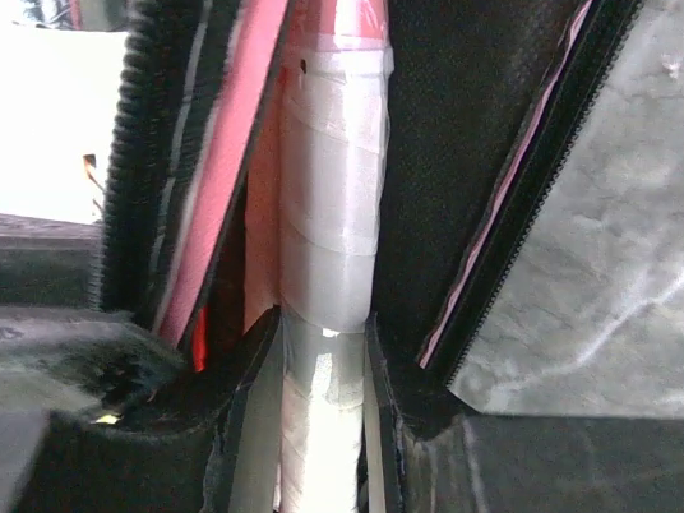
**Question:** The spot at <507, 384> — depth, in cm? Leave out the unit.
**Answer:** 12.3

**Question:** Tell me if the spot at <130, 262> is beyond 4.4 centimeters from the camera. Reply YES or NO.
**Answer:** YES

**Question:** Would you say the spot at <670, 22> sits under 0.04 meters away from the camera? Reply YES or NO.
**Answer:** NO

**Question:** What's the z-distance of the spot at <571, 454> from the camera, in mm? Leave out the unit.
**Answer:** 31

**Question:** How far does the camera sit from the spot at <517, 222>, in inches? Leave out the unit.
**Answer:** 4.3

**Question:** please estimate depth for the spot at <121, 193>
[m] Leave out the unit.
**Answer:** 0.077

